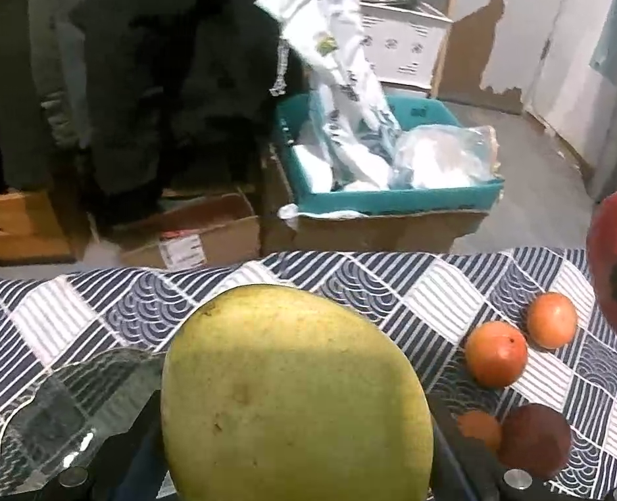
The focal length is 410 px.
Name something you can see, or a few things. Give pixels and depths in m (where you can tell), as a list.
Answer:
- dark red fruit [537,438]: 0.268 m
- glass plate [66,425]
- green mango [296,432]: 0.071 m

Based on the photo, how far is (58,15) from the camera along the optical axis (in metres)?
0.38

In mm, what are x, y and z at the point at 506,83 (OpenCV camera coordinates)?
(941, -815, 1650)

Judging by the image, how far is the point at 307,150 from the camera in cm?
64.0

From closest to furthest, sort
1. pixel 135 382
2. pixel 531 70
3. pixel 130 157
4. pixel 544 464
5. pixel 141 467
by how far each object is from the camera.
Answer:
pixel 141 467 < pixel 544 464 < pixel 135 382 < pixel 130 157 < pixel 531 70

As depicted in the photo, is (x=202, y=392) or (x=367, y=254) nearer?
(x=202, y=392)

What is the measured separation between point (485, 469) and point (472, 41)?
1.84m

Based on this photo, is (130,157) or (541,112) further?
(541,112)

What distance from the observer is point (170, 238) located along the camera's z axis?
2.395ft

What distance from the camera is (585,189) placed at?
4.609ft

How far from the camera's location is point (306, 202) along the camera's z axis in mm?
549

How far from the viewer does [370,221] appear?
0.59 metres

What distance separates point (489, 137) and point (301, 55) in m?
0.30

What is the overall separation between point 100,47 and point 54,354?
0.36 metres

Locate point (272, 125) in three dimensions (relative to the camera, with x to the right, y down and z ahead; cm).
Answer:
(-5.7, -20.5, 63.8)

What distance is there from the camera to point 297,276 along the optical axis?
15.46 inches

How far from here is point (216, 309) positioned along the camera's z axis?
9.1 cm

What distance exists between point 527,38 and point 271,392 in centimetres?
199.8
